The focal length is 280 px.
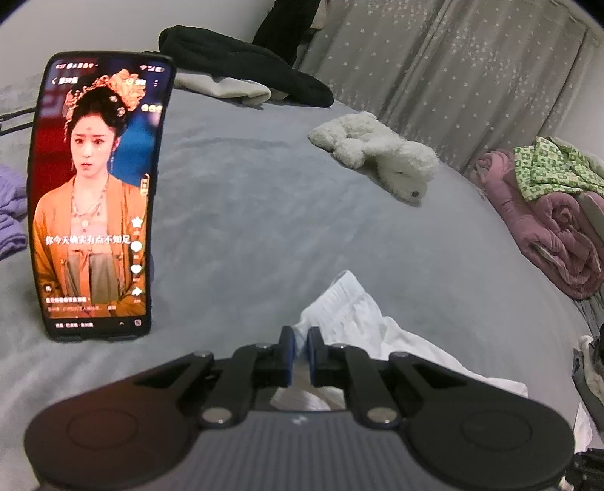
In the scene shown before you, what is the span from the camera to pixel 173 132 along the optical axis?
1.173ft

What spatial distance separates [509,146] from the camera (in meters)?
1.730

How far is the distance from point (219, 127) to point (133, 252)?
37.6 centimetres

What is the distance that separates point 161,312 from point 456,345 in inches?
11.39

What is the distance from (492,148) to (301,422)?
8.453 feet

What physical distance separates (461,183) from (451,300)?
102.4 centimetres

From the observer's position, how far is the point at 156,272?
193mm

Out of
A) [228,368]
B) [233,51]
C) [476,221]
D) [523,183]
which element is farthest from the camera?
[523,183]

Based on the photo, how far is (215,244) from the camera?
236 mm

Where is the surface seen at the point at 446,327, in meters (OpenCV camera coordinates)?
(0.168, 0.070, 0.287)

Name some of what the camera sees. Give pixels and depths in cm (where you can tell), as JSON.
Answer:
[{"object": "pink quilt", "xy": [547, 227]}, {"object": "green checked garment", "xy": [555, 170]}, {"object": "phone", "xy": [98, 196], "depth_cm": 11.6}, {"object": "white plush toy", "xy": [378, 151], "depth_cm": 49.8}, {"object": "white garment", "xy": [351, 302]}]

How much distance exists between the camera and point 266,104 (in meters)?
0.684

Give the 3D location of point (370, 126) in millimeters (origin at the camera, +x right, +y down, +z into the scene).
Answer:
(158, -312, 567)

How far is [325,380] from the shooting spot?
3.71 inches

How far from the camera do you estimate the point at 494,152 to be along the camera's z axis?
1.704m

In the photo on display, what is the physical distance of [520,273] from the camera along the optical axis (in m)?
0.583

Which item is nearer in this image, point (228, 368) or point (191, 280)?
point (228, 368)

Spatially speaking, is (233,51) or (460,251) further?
(233,51)
